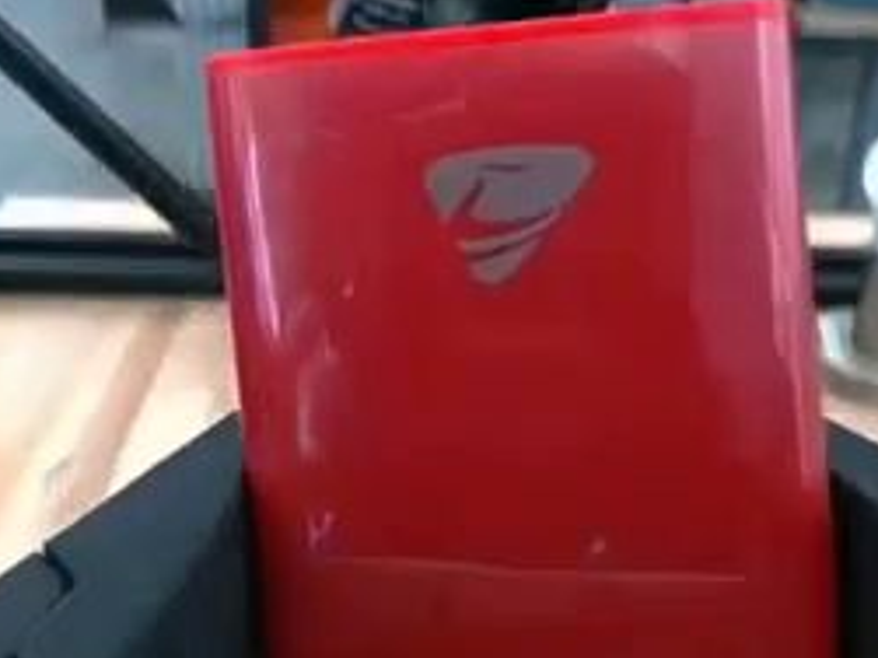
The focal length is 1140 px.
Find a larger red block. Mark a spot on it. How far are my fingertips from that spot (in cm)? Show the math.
Where the fingertips would meet: pixel (524, 458), depth ≈ 10.9 cm
Larger red block: pixel (505, 190), depth ≈ 8.2 cm
Ahead = object depth − fingertip depth = 8.2 − 10.9 = -2.7 cm
Right of the fingertips ≈ -0.4 cm
Down from the fingertips ≈ -2.4 cm
Distance = √(ahead² + right² + down²) = √((-2.7)² + (-0.4)² + (-2.4)²) = 3.6 cm
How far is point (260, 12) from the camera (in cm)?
247.9
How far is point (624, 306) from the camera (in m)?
0.082
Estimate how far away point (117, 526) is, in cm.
7.8
